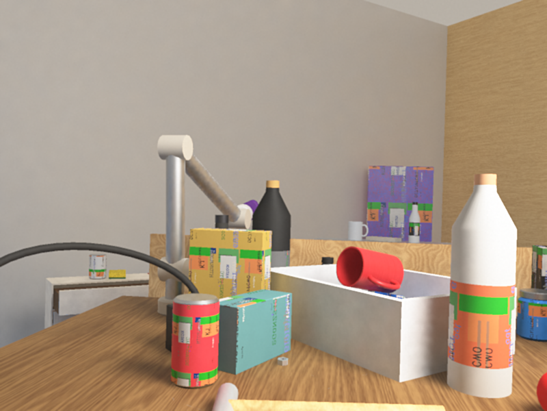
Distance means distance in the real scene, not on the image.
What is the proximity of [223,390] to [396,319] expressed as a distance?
0.285 meters

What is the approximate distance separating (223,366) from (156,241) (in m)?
0.877

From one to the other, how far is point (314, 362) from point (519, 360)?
36.4cm

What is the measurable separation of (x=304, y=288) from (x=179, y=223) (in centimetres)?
35.4

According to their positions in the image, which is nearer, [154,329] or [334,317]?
[334,317]

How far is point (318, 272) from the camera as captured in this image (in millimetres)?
1162

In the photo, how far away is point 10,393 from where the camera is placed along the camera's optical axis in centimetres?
67.2

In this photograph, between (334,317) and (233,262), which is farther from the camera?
(233,262)

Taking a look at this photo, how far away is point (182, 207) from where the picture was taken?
1.158m

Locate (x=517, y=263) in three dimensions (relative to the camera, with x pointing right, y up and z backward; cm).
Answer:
(70.4, -16.6, -146.8)

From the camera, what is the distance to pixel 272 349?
85.4 cm

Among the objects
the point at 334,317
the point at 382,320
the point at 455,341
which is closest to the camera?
the point at 455,341

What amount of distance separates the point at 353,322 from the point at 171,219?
499mm

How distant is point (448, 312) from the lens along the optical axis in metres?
0.817

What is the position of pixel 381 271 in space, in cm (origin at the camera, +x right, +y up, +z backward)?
(21.6, -13.2, -102.2)

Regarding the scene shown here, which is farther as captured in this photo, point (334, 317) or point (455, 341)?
point (334, 317)

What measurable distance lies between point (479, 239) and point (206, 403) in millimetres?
431

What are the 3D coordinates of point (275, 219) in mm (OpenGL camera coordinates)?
(4, -31, -1115)

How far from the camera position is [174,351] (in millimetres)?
715

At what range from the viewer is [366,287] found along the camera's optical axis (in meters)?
1.028

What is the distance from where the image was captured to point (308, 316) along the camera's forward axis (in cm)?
94.3

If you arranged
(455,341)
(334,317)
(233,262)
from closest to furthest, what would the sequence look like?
(455,341), (334,317), (233,262)

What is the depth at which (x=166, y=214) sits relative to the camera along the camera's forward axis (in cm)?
115.6
